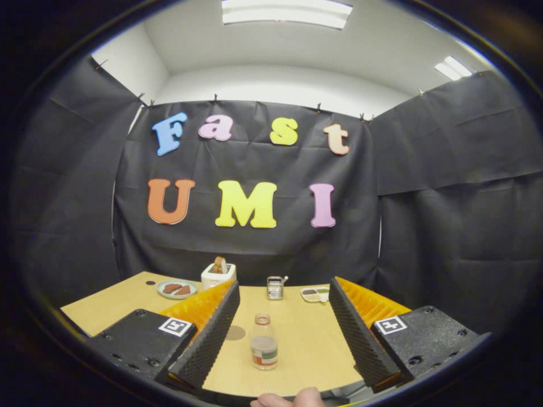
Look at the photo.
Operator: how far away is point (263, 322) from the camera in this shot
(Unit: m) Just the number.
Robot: 0.277
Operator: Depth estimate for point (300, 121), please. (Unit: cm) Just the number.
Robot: 125.3
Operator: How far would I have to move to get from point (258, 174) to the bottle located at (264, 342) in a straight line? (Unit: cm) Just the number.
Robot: 100.2
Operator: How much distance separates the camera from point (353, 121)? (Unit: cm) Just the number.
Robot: 127.0
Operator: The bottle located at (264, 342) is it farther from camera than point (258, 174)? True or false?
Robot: false
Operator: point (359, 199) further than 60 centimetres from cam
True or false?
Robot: true
